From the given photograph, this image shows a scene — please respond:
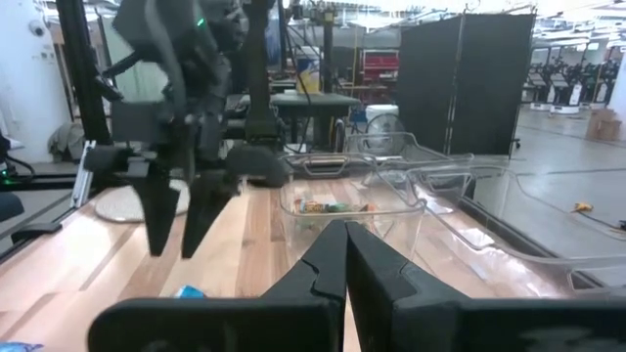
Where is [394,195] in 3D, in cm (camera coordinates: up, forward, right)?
(-3.6, 66.2, 16.8)

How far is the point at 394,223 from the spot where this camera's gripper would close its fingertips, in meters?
0.31

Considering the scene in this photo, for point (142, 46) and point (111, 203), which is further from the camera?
point (111, 203)

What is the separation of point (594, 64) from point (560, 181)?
220.4cm

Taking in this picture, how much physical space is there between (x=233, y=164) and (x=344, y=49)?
3976 millimetres

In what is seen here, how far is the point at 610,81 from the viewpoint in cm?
421.6

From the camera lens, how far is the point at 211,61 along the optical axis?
0.28 meters

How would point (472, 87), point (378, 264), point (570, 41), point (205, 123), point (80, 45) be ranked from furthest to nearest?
point (570, 41), point (472, 87), point (80, 45), point (205, 123), point (378, 264)

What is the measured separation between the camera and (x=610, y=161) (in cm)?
395.5

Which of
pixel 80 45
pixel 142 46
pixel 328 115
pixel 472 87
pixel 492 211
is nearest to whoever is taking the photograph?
pixel 142 46

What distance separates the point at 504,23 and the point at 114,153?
13.288 ft

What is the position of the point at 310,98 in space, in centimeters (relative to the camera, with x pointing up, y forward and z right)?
(32.7, 131.3, -1.3)

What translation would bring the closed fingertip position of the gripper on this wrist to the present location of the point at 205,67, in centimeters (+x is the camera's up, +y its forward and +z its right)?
(11.6, 17.1, -10.6)

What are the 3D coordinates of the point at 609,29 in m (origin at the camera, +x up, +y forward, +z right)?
(1.923, 4.114, 3.849)

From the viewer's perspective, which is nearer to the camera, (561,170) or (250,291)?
(250,291)

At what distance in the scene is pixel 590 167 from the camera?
370.0cm

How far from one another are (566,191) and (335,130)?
287.7 cm

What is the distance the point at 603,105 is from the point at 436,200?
209.34 inches

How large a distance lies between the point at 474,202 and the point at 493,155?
3.67 m

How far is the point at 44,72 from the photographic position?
11.615ft

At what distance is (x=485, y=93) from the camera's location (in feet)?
11.57

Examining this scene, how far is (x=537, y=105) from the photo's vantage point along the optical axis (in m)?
4.64

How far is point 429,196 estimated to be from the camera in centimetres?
66.3

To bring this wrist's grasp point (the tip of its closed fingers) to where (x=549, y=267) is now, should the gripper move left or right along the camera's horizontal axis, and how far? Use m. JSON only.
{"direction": "right", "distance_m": 0.297}

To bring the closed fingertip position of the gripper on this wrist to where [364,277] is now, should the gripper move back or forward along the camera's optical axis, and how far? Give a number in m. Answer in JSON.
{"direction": "back", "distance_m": 0.032}

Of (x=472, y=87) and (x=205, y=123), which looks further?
(x=472, y=87)

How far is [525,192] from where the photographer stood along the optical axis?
3.03m
